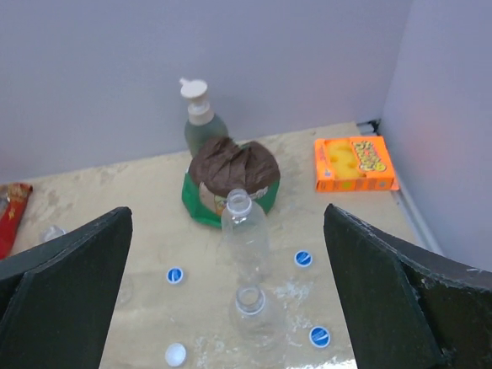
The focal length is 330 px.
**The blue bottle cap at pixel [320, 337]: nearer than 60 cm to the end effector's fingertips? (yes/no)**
yes

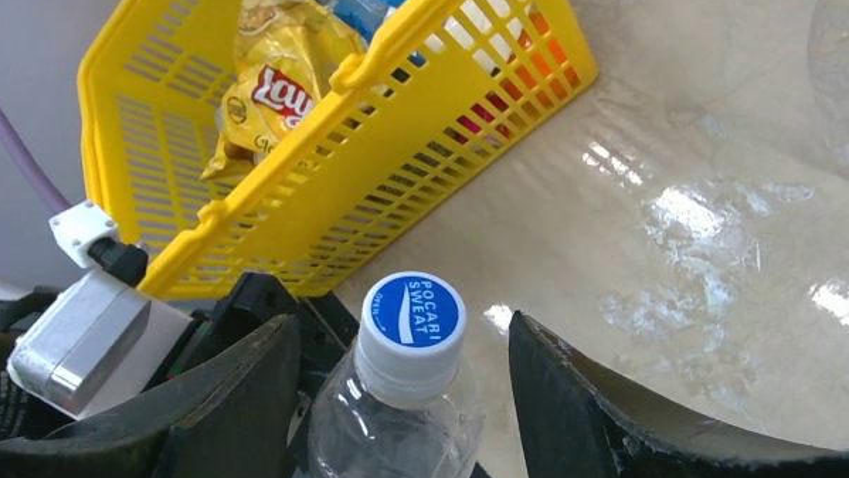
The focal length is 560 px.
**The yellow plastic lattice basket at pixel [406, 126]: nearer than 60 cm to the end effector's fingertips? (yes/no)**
yes

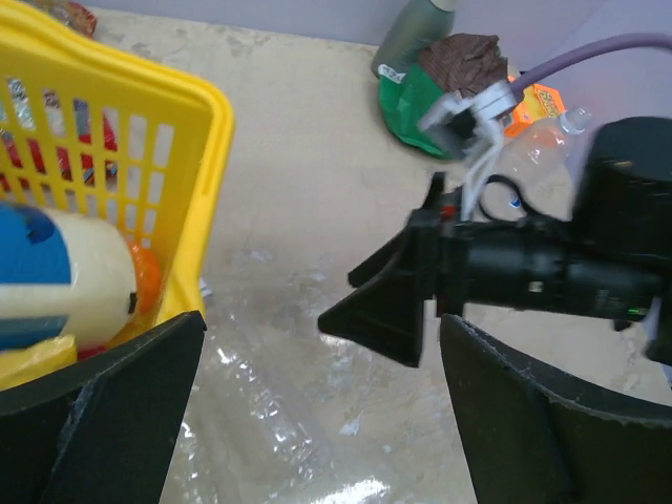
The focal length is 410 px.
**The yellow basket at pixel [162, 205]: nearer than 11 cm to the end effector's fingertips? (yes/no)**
no

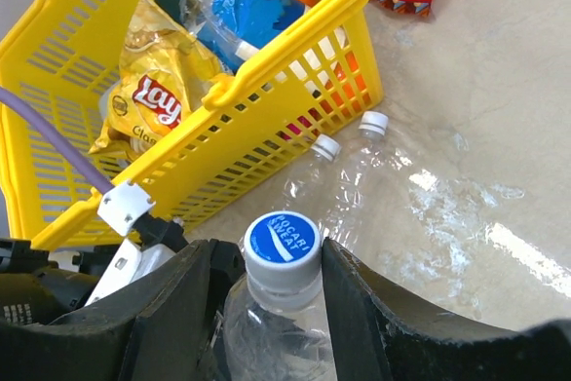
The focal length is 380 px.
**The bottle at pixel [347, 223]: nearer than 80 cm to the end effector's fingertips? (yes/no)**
yes

